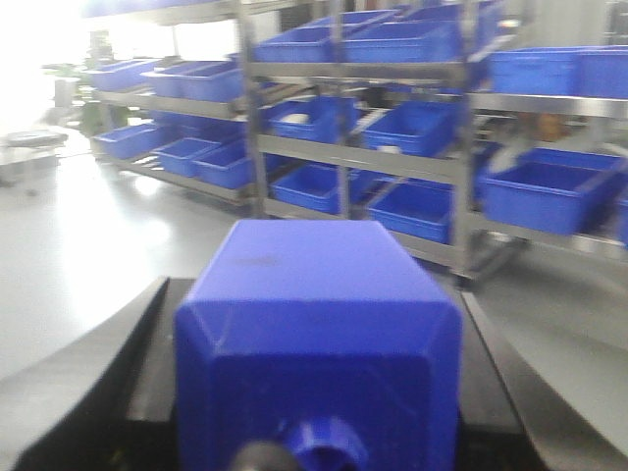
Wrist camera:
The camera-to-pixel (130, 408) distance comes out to 0.081 m.
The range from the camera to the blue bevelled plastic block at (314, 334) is 0.073 m.
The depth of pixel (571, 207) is 1.684 m.
